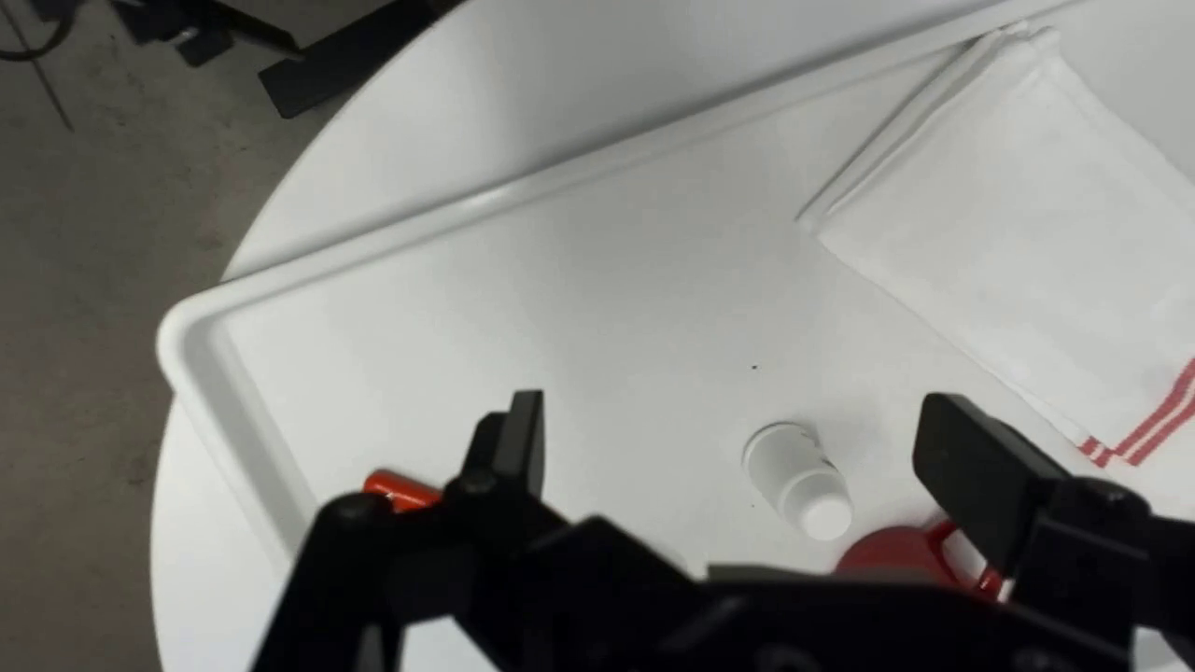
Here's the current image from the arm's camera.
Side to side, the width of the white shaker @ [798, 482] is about thirty-nine millimetres.
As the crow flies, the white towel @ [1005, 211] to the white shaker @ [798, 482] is one hundred ninety-two millimetres.
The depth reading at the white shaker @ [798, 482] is three hundred sixty-one millimetres.
